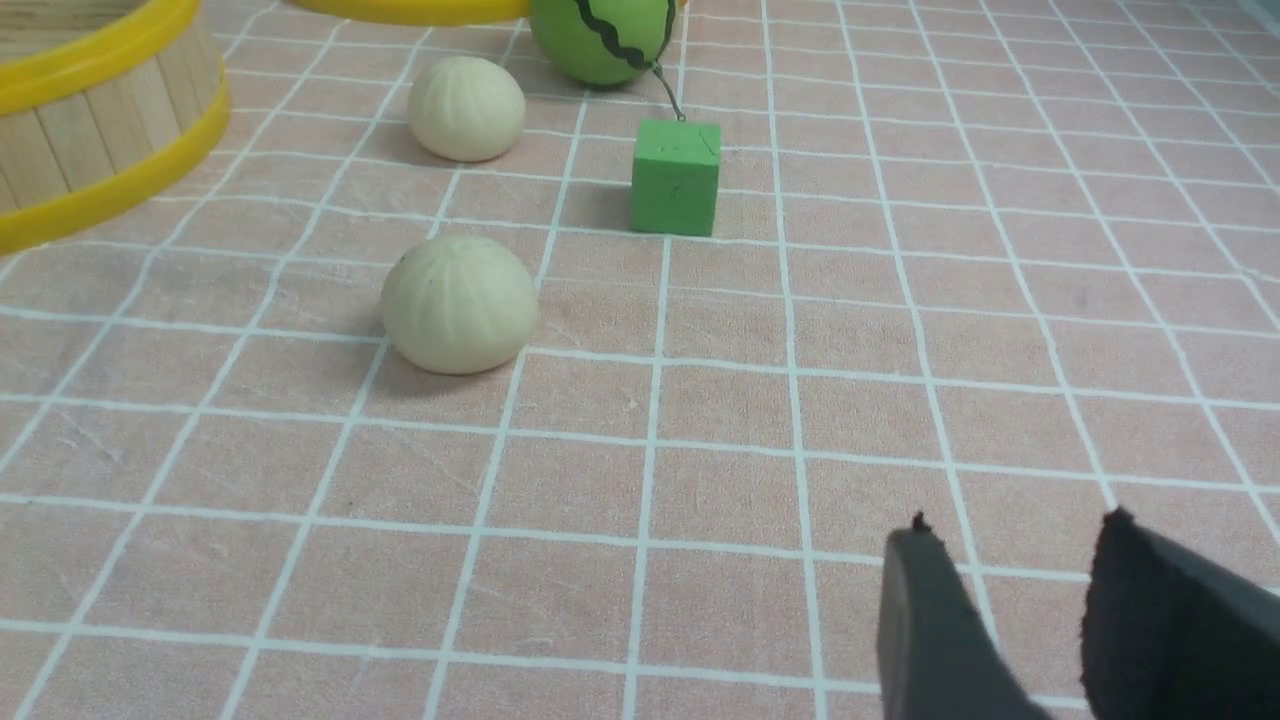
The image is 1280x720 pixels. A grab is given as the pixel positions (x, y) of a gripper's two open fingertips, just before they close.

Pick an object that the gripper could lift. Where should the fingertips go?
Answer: [[610, 188], [737, 200]]

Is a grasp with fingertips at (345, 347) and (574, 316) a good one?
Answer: Yes

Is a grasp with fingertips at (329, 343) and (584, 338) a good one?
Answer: Yes

